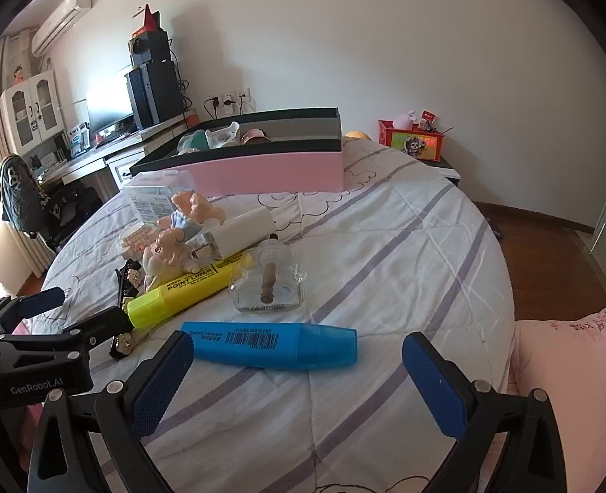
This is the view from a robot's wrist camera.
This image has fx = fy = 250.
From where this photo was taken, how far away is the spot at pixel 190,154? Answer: 25.9 cm or so.
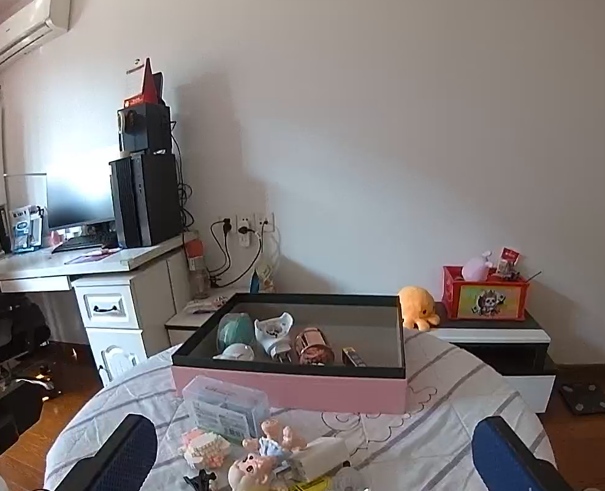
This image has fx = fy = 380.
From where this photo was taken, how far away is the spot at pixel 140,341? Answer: 127.3 cm or so.
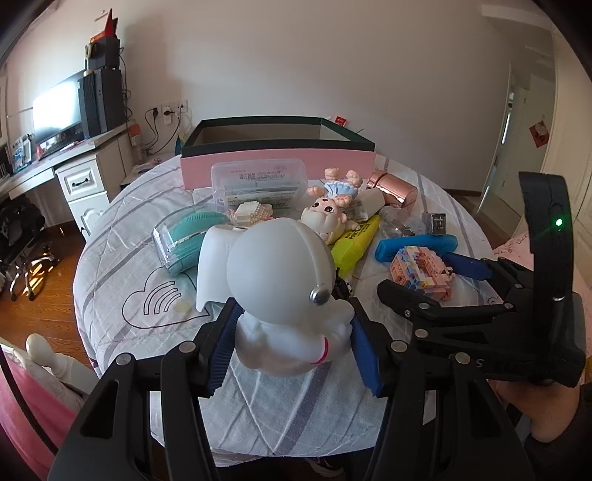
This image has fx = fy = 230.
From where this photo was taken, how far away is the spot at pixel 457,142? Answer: 178.0 cm or so.
